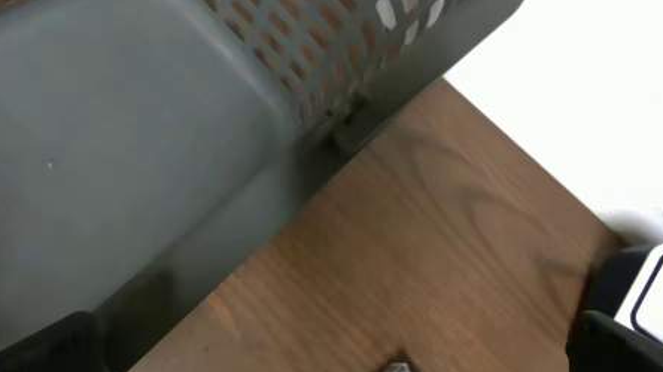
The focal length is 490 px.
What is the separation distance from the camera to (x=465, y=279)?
1.565ft

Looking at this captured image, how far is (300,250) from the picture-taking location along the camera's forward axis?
430 millimetres

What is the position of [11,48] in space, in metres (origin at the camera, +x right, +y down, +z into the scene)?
(-0.237, -0.102, 0.351)

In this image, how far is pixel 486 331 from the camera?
466mm

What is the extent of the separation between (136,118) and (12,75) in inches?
3.52

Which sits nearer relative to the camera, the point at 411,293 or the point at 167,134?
the point at 167,134

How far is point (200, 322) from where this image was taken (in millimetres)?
385

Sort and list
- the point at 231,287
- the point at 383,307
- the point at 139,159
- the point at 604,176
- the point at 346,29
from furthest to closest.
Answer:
1. the point at 604,176
2. the point at 383,307
3. the point at 231,287
4. the point at 139,159
5. the point at 346,29

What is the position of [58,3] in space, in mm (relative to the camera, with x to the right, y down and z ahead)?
(-214, -143, 372)

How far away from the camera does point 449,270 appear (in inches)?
18.67

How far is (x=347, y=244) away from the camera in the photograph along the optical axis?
1.467 ft

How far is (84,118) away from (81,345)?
1.031ft

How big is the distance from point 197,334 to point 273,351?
0.206ft

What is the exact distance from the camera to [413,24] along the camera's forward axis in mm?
273

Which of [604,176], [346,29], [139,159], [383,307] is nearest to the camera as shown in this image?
[346,29]

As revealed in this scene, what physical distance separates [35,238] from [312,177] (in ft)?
0.91

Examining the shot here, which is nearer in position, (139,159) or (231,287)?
(139,159)

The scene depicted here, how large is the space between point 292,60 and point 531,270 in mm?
327

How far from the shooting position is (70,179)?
1.143ft

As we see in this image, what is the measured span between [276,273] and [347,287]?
6.6 centimetres

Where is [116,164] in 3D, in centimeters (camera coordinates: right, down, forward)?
(-16.2, -1.6, 36.3)

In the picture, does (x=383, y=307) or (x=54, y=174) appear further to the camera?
(x=383, y=307)

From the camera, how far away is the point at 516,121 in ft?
1.76
